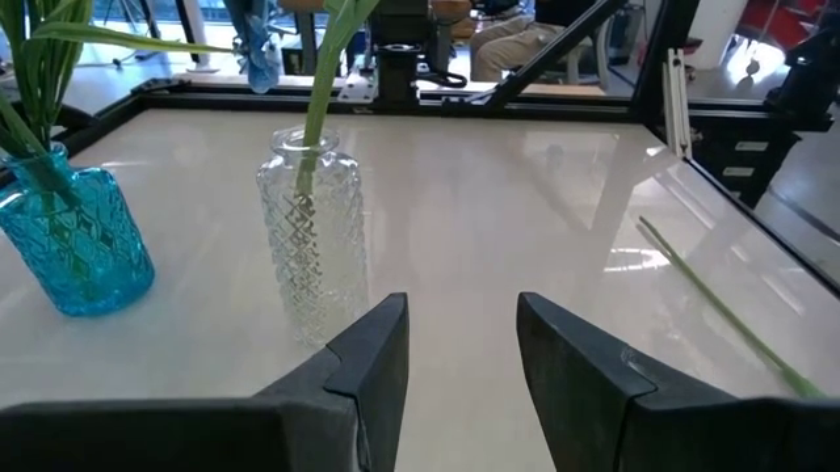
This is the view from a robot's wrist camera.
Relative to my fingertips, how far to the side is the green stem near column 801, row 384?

23.0 centimeters right

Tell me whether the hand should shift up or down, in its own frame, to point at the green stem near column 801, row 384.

down

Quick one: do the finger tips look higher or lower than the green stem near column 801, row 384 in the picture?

higher

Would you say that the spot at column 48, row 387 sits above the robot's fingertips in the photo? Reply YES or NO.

NO

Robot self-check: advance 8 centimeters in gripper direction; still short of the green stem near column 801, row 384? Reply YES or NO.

YES

